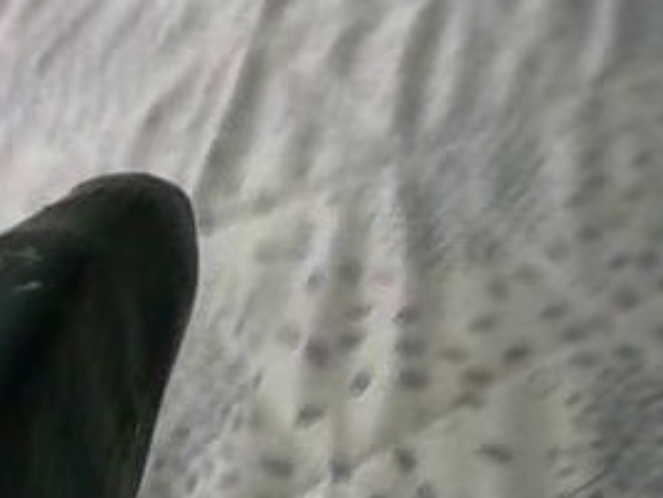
The camera sees point (223, 57) at a depth of 41.7 cm.
As for point (304, 136) and point (442, 292), the farther away is point (304, 136).
Going straight from point (188, 149) to point (341, 412) covers 13.1 cm.
Measured from the camera, point (343, 16) sits behind point (188, 149) by 7.6 cm.
The scene depth at point (341, 412) is 28.2 cm.
The actual distance between point (646, 440) and point (223, 57) is close to 23.5 cm.
The camera is separated from point (646, 440) by 27.5 cm.
Going straight from point (304, 136) to point (343, 16) covers 9.3 cm.
